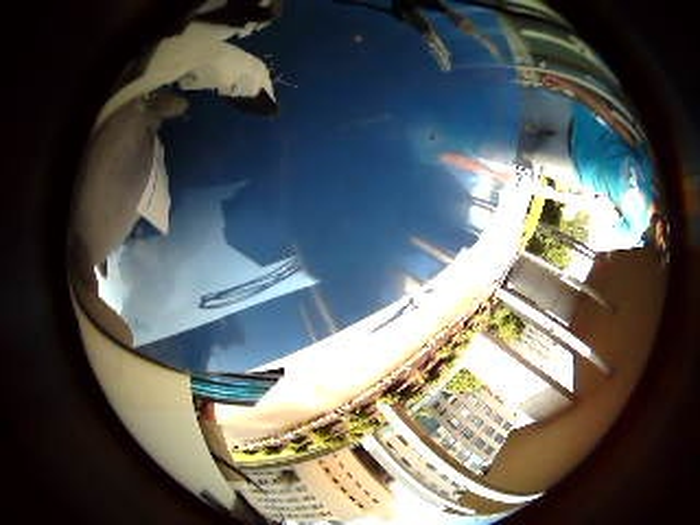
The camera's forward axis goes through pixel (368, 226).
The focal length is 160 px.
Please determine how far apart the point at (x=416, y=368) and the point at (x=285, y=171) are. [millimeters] 4727 millimetres
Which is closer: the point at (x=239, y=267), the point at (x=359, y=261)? The point at (x=239, y=267)
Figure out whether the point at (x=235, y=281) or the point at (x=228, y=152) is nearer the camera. The point at (x=228, y=152)
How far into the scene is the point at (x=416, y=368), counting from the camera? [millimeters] 3344 millimetres
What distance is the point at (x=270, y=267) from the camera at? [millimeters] 111 millimetres
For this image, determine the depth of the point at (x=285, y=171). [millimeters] 91 millimetres
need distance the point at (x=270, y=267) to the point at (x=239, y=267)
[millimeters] 23 millimetres
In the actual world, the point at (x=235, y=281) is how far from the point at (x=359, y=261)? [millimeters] 108 millimetres
